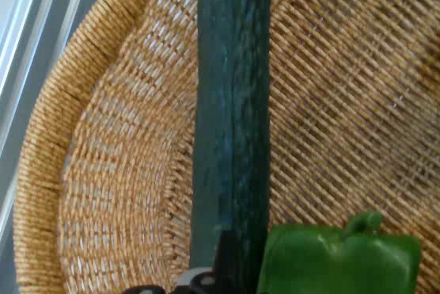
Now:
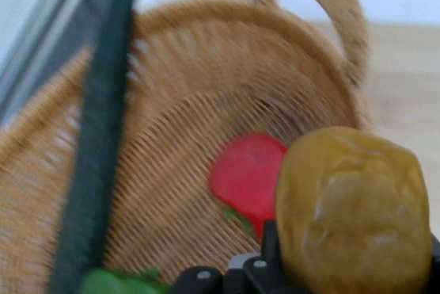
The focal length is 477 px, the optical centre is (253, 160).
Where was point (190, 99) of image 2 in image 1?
out of view
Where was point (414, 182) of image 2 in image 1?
out of view
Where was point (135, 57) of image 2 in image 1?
out of view
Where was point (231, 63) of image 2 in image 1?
out of view
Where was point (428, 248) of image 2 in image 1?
out of view
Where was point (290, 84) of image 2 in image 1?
out of view
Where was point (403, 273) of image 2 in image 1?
out of view
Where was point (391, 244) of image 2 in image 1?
out of view
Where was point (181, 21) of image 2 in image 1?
out of view
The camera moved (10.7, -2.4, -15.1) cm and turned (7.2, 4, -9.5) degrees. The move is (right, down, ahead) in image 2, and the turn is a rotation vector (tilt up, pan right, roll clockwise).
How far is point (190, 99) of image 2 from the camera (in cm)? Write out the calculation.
Same point in image 1: out of view, so can't triangulate
Depth ≈ 43.4 cm
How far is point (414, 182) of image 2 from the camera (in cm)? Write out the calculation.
Same point in image 1: out of view, so can't triangulate
Depth ≈ 14.0 cm
